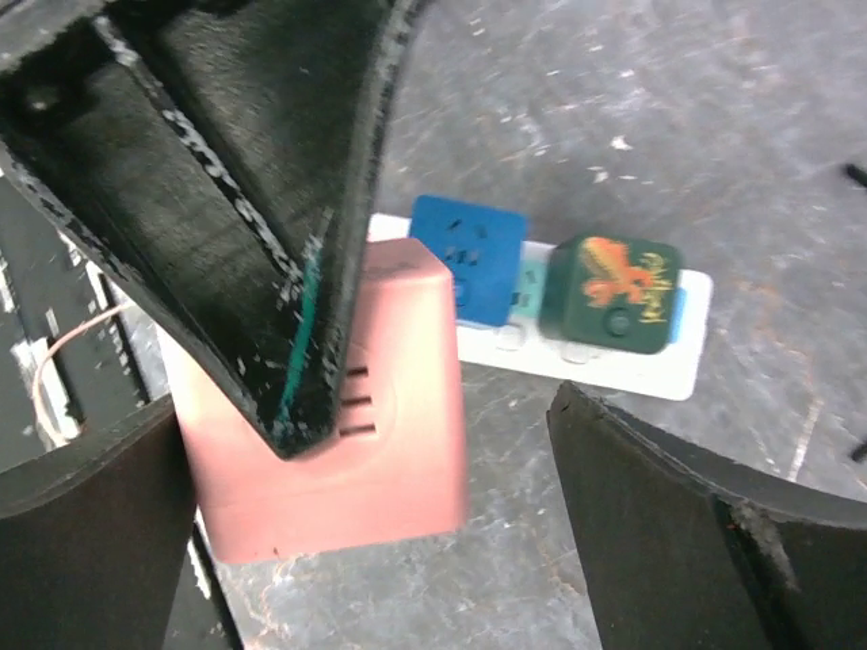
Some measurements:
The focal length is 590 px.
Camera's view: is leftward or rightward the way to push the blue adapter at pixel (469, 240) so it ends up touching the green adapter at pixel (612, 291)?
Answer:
rightward
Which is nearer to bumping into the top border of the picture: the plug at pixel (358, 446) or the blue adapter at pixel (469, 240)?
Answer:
the blue adapter
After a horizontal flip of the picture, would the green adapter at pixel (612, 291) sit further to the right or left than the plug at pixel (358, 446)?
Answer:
left
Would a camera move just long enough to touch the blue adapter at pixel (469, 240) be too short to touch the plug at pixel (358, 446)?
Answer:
no
